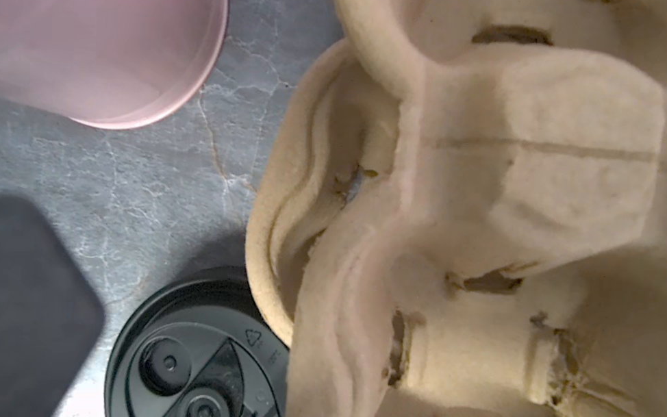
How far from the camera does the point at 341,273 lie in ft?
0.306

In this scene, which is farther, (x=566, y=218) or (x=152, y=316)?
(x=152, y=316)

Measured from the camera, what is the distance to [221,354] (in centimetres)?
15.5

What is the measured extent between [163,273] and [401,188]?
130mm

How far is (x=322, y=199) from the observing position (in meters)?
0.139

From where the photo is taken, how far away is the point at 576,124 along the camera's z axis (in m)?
0.093

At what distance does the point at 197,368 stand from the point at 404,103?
0.366 feet

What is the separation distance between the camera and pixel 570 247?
0.094 m

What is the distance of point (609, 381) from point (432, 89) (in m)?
0.083

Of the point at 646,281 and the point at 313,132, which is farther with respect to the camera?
the point at 313,132

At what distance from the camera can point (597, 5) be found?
0.444ft

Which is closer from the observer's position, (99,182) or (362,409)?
(362,409)

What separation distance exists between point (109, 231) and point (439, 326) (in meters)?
0.138

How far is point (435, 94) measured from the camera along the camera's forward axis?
0.096 m

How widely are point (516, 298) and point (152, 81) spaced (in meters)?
0.127

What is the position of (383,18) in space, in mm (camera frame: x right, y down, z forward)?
(9, -34, 94)

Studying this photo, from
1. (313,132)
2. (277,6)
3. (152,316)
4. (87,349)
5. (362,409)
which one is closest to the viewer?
(87,349)

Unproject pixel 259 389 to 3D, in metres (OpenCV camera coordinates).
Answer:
(-0.026, 0.059, 0.154)

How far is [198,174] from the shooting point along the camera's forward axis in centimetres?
18.8

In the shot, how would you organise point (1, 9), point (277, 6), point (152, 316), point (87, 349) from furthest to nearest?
point (277, 6) → point (152, 316) → point (1, 9) → point (87, 349)

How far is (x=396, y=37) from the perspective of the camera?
94 mm

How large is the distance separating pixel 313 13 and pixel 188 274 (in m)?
0.112

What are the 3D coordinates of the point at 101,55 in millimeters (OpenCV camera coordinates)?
(-57, -34, 110)
